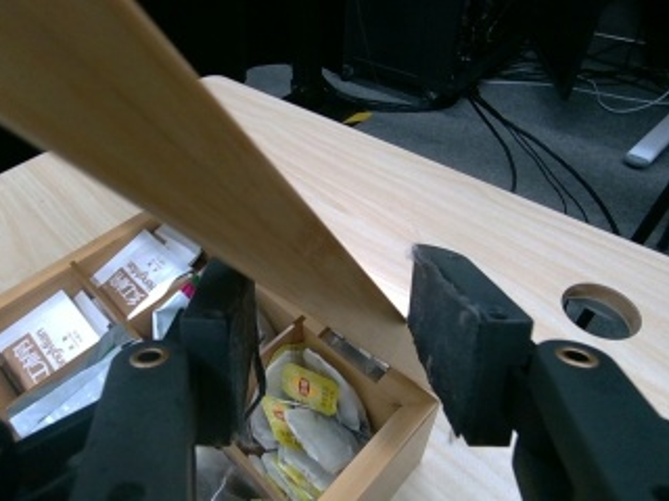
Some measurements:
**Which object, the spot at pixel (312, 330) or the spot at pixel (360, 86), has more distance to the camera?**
spot at pixel (360, 86)

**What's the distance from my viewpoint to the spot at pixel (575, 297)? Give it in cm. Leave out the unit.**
35.6

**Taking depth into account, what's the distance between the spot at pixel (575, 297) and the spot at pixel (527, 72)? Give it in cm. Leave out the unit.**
182.7

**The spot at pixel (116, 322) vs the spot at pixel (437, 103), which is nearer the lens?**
spot at pixel (116, 322)

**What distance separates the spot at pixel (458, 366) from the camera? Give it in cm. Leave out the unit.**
8.0

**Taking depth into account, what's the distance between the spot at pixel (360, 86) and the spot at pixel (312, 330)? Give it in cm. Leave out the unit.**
175.1

